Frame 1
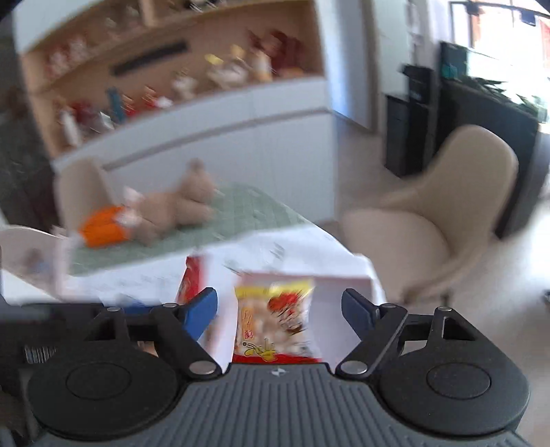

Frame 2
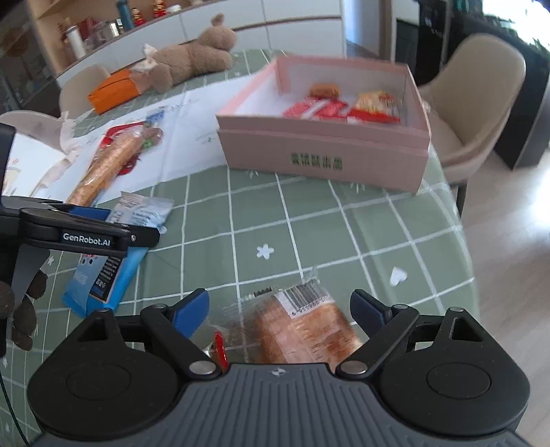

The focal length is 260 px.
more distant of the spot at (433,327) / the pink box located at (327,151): the pink box located at (327,151)
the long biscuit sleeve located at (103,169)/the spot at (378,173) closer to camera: the spot at (378,173)
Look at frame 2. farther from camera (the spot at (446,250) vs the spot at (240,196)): the spot at (240,196)
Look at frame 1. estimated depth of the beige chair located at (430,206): 93cm
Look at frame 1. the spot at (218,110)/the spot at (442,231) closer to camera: the spot at (442,231)
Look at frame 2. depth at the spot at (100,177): 28cm
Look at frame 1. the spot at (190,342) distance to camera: 7cm
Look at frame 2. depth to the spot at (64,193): 32cm
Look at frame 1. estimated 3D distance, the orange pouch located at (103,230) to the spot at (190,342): 66cm
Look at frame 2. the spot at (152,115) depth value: 37cm
